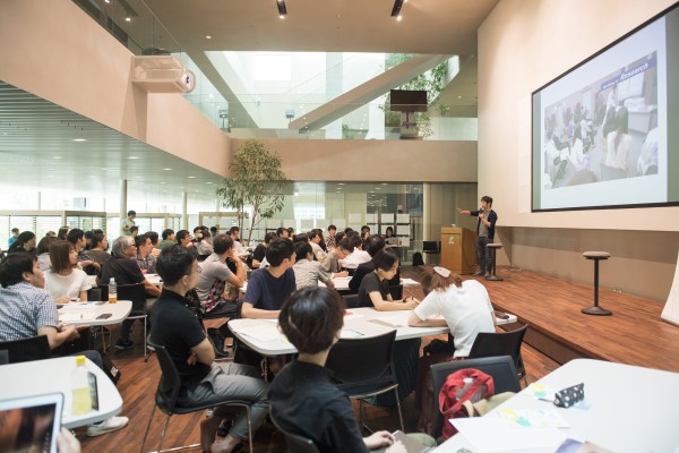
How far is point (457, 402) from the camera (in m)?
1.959
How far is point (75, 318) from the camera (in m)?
3.663
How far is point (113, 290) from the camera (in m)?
5.141
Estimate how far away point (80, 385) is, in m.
1.901
